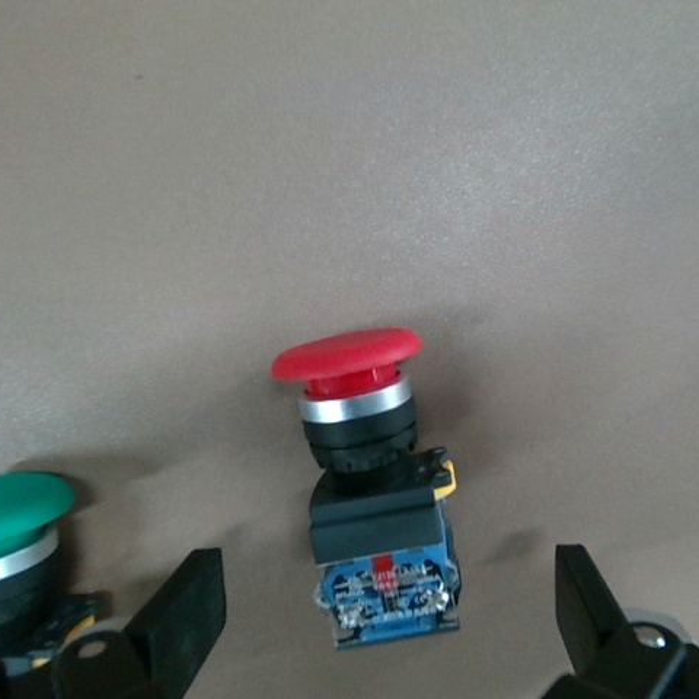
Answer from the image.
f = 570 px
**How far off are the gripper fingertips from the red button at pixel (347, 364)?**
Approximately 61 mm

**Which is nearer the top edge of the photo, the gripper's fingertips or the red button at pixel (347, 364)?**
The red button at pixel (347, 364)

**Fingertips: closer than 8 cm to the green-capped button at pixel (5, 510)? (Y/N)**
N

